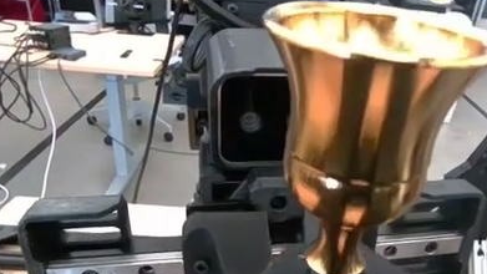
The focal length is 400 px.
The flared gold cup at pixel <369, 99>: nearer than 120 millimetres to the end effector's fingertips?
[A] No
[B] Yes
B

